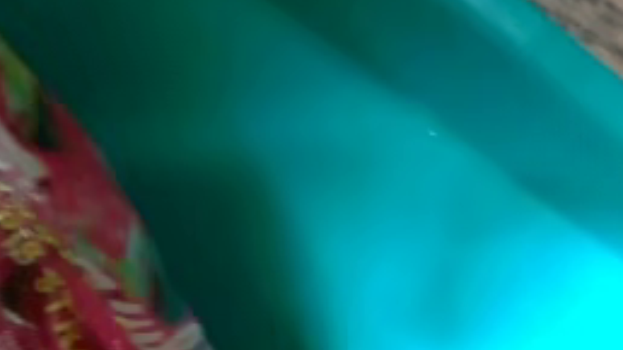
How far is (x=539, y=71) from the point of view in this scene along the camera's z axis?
0.101 meters

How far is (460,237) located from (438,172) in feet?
0.034

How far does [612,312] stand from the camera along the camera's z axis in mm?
120

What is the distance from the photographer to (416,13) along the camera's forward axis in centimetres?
9.5

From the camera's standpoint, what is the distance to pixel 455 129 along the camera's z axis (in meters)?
0.103

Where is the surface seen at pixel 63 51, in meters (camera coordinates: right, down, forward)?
(-0.029, -0.014, 0.090)

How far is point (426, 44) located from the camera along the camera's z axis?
0.320ft

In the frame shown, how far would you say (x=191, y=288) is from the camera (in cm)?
10.5

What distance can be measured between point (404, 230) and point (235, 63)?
0.032m

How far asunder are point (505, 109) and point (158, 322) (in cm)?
5.1

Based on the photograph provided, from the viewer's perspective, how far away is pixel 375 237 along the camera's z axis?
0.352ft

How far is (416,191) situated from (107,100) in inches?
1.64

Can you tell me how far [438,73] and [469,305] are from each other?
35 millimetres

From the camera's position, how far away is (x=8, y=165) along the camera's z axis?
0.072 metres

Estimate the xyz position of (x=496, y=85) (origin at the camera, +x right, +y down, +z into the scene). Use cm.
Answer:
(2.2, -1.1, 10.1)

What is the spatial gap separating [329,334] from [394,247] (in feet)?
0.052

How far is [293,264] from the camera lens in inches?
4.21

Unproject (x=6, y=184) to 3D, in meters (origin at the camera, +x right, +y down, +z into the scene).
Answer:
(-0.030, 0.001, 0.073)
